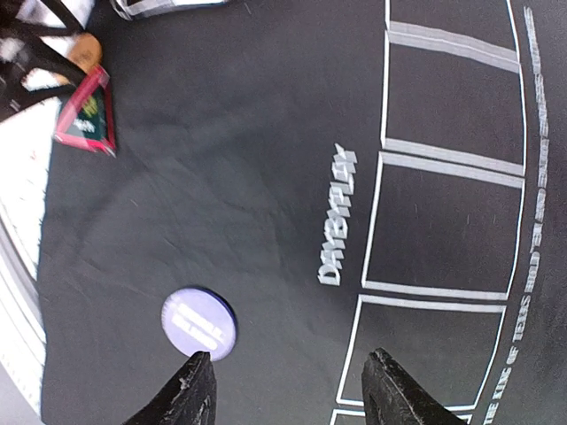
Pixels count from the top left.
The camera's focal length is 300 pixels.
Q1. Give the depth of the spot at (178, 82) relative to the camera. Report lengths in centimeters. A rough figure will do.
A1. Around 17 cm.

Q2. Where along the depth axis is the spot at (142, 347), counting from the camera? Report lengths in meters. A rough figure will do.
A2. Maybe 0.18 m.

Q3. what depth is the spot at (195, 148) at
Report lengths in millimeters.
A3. The camera is 171 mm from the spot at (195, 148).

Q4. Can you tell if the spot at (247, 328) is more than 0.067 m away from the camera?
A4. Yep

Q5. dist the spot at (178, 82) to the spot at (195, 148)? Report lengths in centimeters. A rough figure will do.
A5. ~5 cm

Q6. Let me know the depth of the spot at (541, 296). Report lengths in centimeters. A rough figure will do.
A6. Looks like 14 cm.

